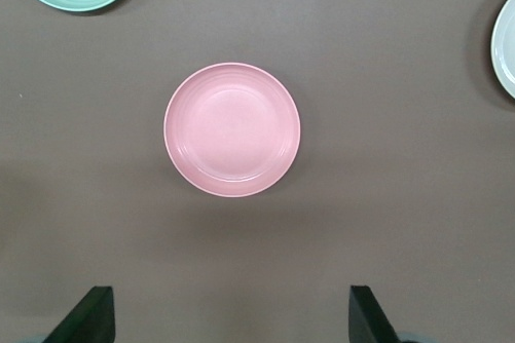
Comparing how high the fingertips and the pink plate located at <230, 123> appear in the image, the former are lower.
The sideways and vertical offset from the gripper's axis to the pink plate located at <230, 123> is 0.031 meters to the left and 0.054 meters up.
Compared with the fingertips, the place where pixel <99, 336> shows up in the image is lower.
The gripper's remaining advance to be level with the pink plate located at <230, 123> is 0.439 meters.
